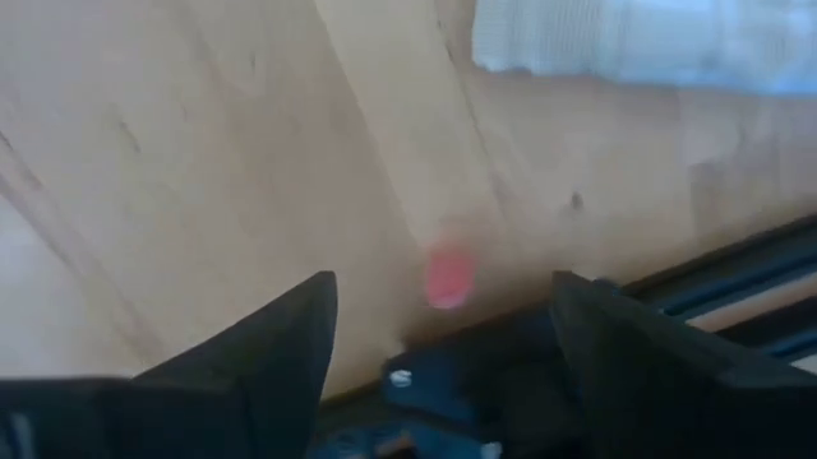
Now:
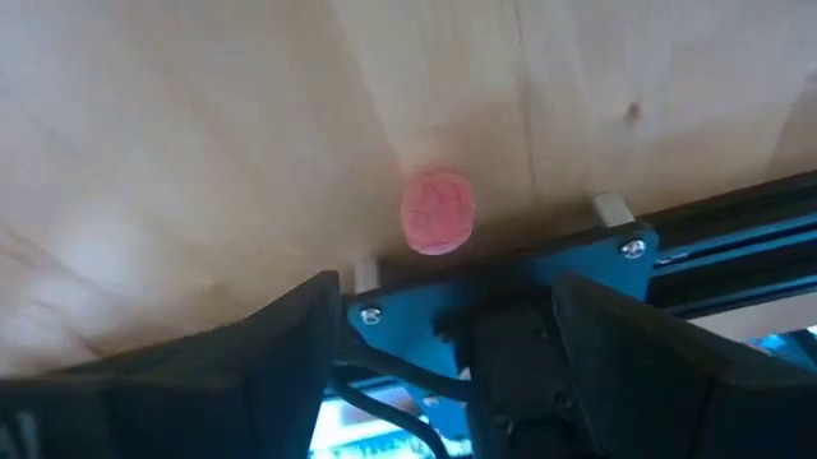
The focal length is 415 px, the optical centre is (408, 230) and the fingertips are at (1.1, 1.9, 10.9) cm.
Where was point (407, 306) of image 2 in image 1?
[432, 366]
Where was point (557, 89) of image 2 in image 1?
[519, 188]
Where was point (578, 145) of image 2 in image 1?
[545, 227]
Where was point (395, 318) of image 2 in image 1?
[423, 378]
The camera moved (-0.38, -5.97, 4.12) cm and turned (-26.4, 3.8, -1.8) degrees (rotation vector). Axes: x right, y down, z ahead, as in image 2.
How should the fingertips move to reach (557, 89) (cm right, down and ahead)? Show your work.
In image 1: (519, 188)
Lens distortion: small
Without the rotation = (519, 188) rotated by (26.4, -3.8, 1.8) degrees = (511, -24)
Parallax in y = -24 - 89 = -113 px
Pixels from centre = -24 - 230 = -254 px
Depth = (focal length · move down - pixels from centre · move ahead) / parallax = (415 · (-5.97) - (-254) · 4.12) / (-113) = (-2477.55 - (-1046.48)) / (-113) = -1431.07 / (-113) = 12.7 cm
Right of the camera = (x - centre x) · depth / focal length = (557 - 408) · 12.7 / 415 = 4.6 cm
Down from the camera = (y - centre y) · depth / focal length = (89 - 230) · 12.7 / 415 = -4.3 cm
Offset = (right, down, depth) - fingertips = (4.6, -4.3, 12.7) - (1.1, 1.9, 10.9) = (3.5, -6.2, 1.8) cm
Between the fingers? no
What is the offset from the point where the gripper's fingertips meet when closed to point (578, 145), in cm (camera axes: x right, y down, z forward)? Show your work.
In image 1: (545, 227)
Lens distortion: small
Without the rotation = (545, 227) rotated by (26.4, -3.8, 1.8) degrees = (532, 27)
Parallax in y = 27 - 145 = -118 px
Pixels from centre = 27 - 230 = -203 px
Depth = (focal length · move down - pixels from centre · move ahead) / parallax = (415 · (-5.97) - (-203) · 4.12) / (-118) = (-2477.55 - (-836.36)) / (-118) = -1641.19 / (-118) = 13.9 cm
Right of the camera = (x - centre x) · depth / focal length = (578 - 408) · 13.9 / 415 = 5.7 cm
Down from the camera = (y - centre y) · depth / focal length = (145 - 230) · 13.9 / 415 = -2.8 cm
Offset = (right, down, depth) - fingertips = (5.7, -2.8, 13.9) - (1.1, 1.9, 10.9) = (4.6, -4.7, 3.0) cm
Between the fingers? no
